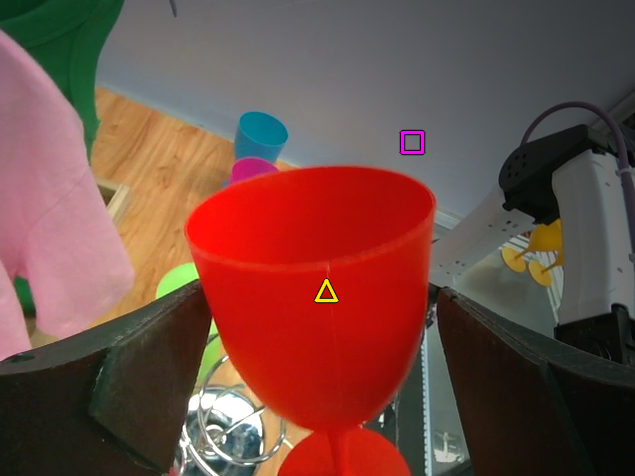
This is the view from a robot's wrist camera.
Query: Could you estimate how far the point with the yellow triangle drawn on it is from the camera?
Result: 10.1 cm
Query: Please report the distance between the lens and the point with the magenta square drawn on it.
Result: 85.6 cm
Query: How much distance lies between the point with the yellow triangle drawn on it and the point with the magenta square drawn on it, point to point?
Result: 81.4 cm
